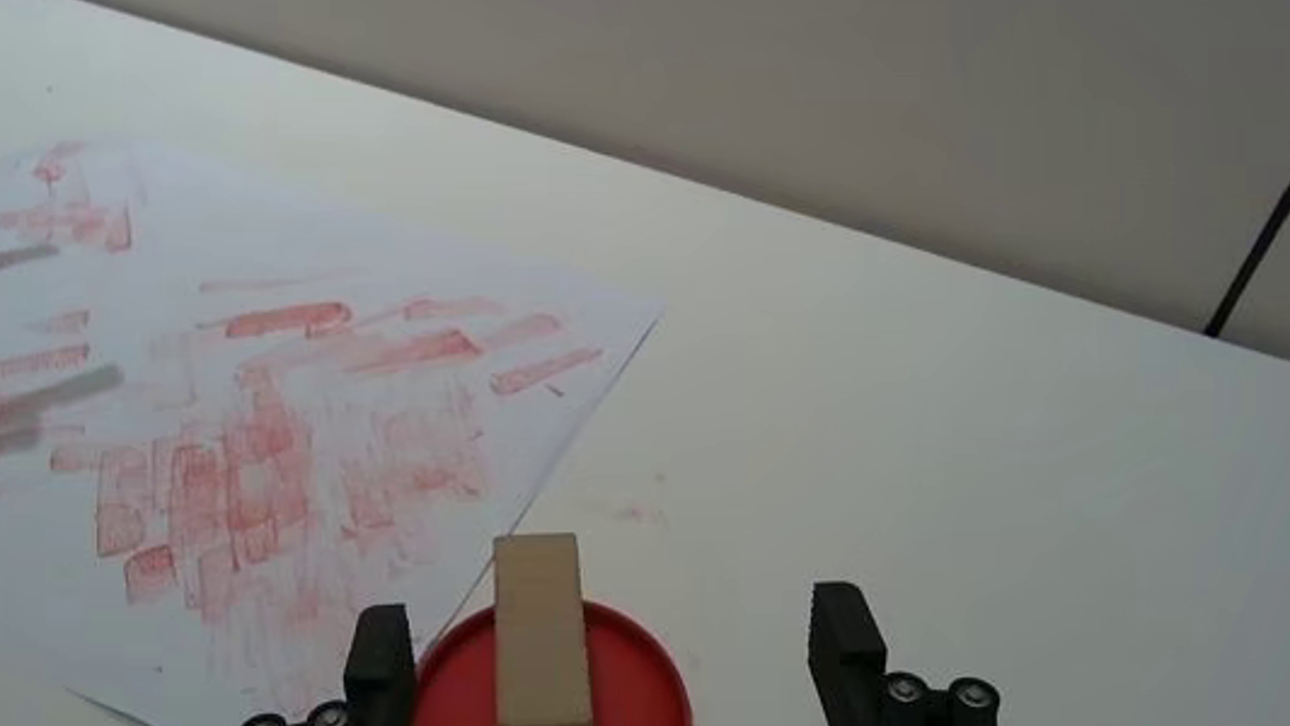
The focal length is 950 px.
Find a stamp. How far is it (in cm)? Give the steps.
Position in the image: (543, 666)
Opposite edges: (497, 668), (589, 664)
Size in pixels = sqrt((589 - 497)**2 + (668 - 664)**2) = 92 px
True size ~ 1.9 cm
Distance = focal length * true size / size in pixels = 950 * 1.9 / 92 = 19.6 cm
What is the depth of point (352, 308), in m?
0.329
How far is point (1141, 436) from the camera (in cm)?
29.7
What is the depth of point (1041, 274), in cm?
37.5
